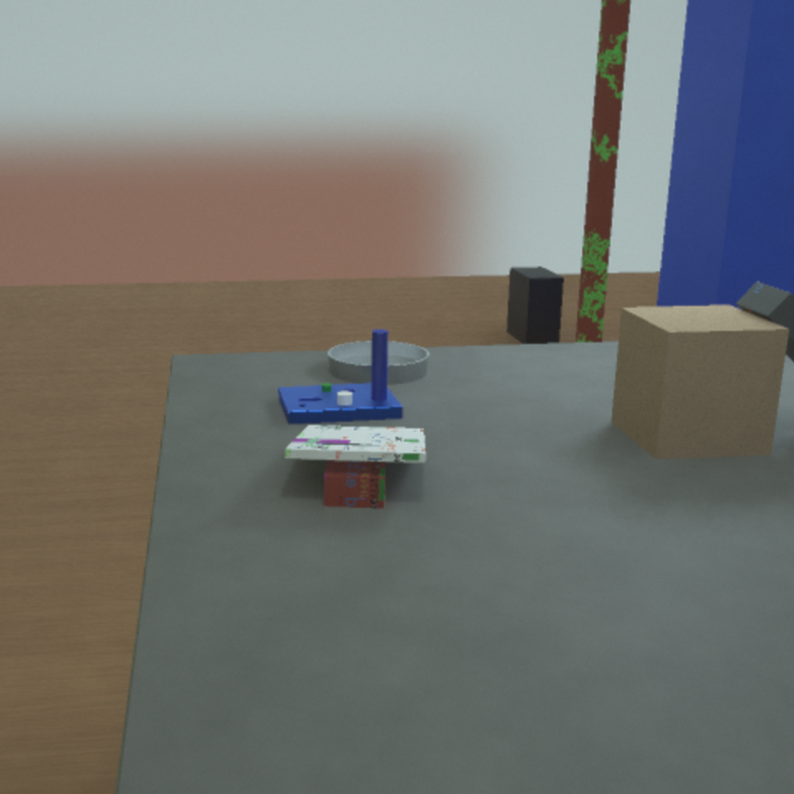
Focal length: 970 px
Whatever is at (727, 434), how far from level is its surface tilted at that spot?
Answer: 90°.
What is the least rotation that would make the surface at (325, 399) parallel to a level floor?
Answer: 1°.
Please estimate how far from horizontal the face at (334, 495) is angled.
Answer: 90°.
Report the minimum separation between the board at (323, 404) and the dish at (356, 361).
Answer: 3.3 cm.
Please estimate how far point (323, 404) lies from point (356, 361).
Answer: 19.4 cm.
